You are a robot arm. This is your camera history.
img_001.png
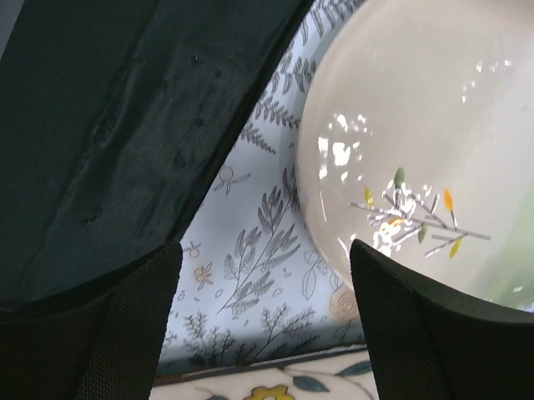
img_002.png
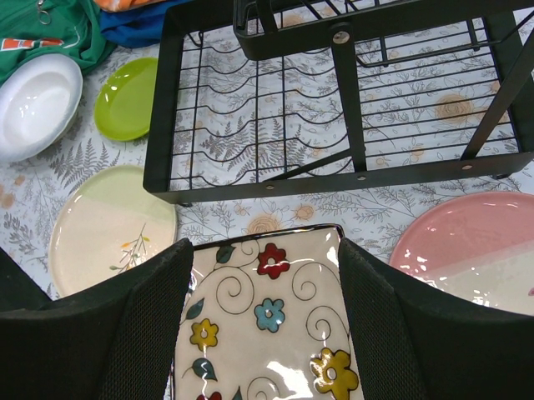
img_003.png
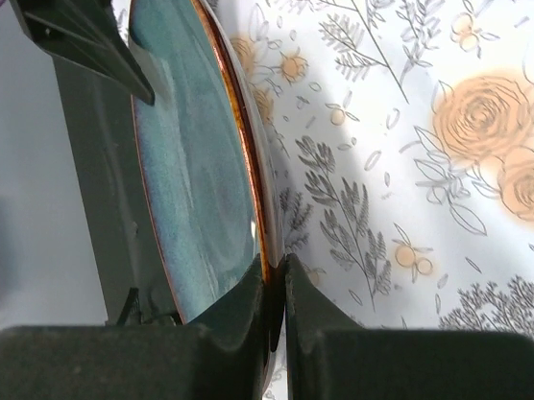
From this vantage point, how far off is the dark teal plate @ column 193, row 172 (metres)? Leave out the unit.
0.220
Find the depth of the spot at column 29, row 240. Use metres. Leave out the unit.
0.489
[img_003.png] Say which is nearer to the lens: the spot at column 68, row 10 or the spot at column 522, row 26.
spot at column 522, row 26
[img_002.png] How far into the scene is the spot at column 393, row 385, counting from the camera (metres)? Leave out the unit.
0.082
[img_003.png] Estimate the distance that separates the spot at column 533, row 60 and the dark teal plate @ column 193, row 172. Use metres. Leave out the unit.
0.176
